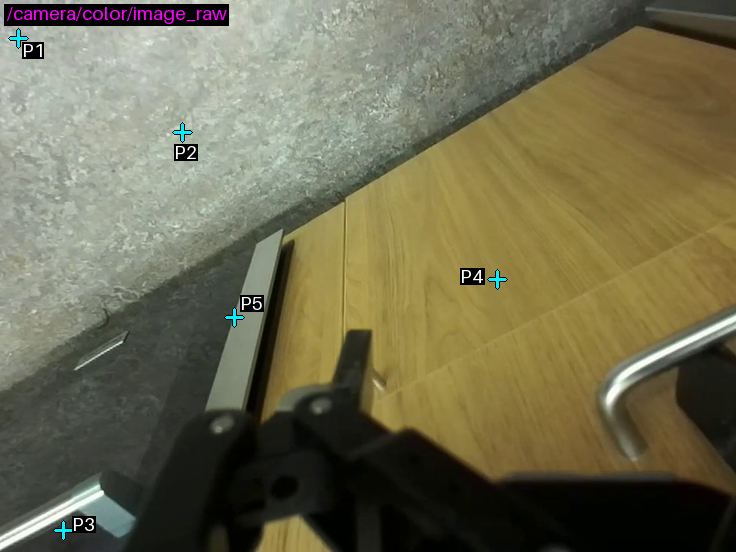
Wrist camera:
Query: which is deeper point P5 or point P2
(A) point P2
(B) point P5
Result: A
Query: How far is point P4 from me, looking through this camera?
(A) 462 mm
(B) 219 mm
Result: A
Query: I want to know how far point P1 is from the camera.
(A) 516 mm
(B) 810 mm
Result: B
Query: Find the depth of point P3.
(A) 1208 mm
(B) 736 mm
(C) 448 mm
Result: C
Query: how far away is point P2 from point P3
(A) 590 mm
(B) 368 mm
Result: A
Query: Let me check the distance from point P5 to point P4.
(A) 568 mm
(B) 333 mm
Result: B
